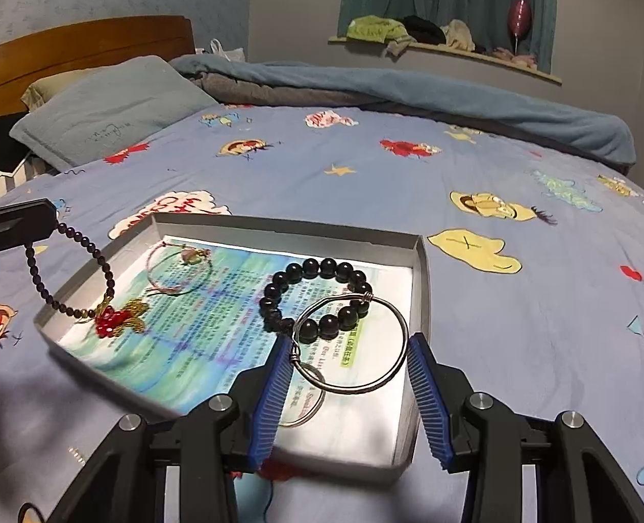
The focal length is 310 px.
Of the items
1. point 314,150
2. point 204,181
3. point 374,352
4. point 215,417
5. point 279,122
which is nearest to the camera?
point 215,417

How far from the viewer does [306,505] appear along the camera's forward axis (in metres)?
0.12

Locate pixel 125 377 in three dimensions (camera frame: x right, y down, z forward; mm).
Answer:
(-142, 81, 181)

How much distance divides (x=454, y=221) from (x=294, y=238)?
19.5 centimetres

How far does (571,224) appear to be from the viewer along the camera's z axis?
13.66 inches

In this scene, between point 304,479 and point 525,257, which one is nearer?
point 304,479

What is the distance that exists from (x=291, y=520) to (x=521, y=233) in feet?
1.22

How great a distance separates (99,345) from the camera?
0.665ft

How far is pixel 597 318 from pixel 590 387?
3.46 inches

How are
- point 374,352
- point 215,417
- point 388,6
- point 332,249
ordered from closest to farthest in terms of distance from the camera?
1. point 215,417
2. point 374,352
3. point 332,249
4. point 388,6

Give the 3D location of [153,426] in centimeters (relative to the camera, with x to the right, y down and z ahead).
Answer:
(-4.9, 4.6, 7.1)

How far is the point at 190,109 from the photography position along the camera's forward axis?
0.93m

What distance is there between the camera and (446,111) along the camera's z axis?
0.87m

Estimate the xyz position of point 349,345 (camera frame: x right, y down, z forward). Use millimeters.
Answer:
(18, 57, 207)

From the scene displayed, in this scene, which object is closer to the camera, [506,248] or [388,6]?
[506,248]

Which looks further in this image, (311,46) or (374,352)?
(311,46)

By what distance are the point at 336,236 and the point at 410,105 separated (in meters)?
0.84

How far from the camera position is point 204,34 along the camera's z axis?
1501 mm

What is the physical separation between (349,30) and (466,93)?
53.04 inches

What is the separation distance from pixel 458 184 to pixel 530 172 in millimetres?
230

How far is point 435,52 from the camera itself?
5.435 ft

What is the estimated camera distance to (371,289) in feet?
0.78

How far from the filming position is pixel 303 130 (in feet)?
2.34
